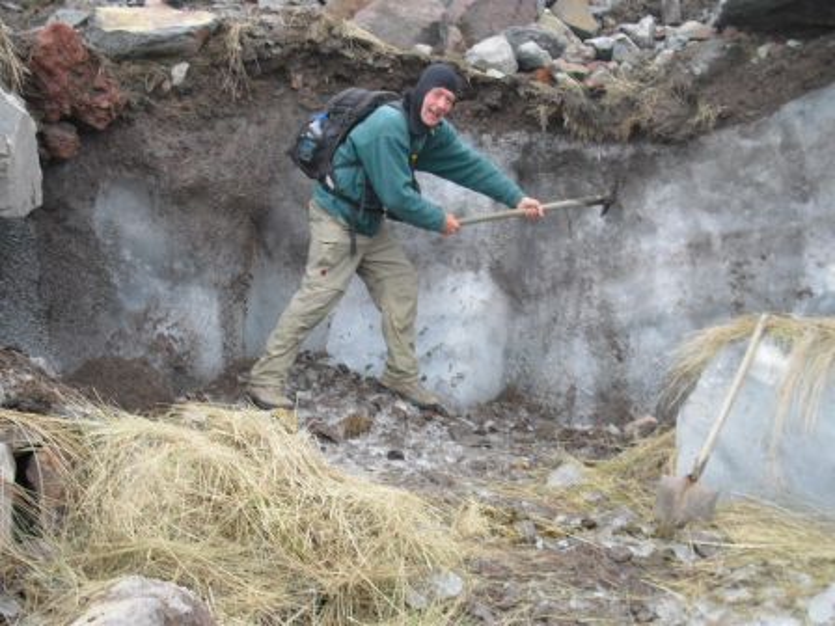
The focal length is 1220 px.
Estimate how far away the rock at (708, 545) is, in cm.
532.4
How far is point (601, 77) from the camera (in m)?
8.418
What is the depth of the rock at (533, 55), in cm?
846.9
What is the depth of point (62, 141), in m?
7.238
